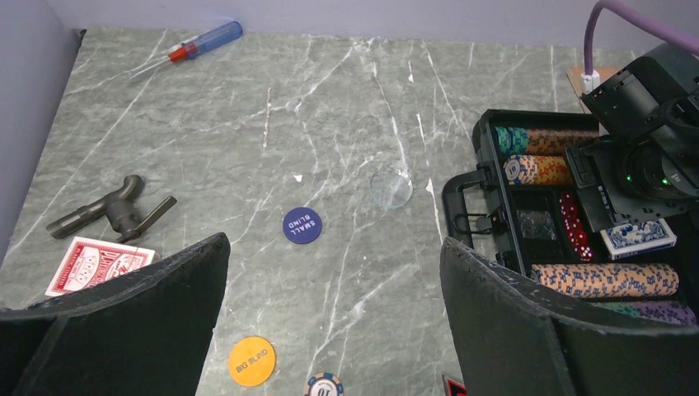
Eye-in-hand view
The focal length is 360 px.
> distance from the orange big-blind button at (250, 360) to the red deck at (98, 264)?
Going straight from the orange big-blind button at (250, 360) to the red deck covers 0.197m.
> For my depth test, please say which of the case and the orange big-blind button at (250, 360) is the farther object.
Between the case and the orange big-blind button at (250, 360), the object deeper in the scene is the case.
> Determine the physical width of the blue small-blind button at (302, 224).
The real width of the blue small-blind button at (302, 224) is roughly 0.049m.
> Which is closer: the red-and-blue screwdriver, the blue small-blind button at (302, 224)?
Checking the red-and-blue screwdriver against the blue small-blind button at (302, 224), the one with less depth is the blue small-blind button.
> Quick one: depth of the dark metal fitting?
The dark metal fitting sits 0.401m from the camera.
